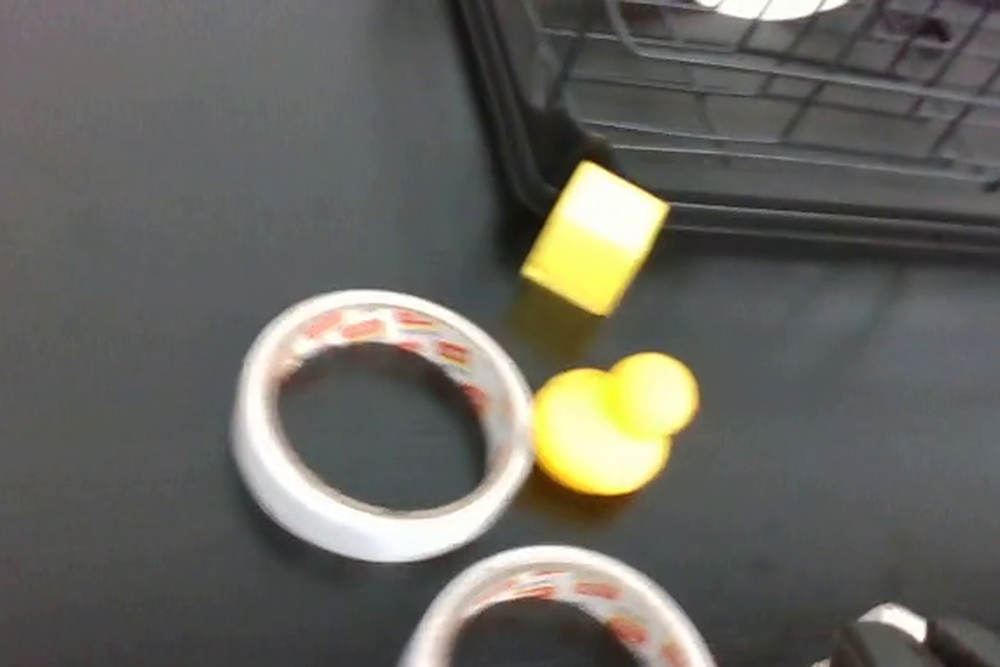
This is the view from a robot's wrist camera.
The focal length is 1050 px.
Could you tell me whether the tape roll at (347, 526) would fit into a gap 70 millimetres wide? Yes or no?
no
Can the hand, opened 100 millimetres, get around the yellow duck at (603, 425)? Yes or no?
yes
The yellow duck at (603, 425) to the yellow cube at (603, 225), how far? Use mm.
87 millimetres
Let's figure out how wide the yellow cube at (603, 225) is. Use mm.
39 millimetres
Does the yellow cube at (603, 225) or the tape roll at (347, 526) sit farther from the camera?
the yellow cube
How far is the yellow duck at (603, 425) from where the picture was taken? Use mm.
356 millimetres
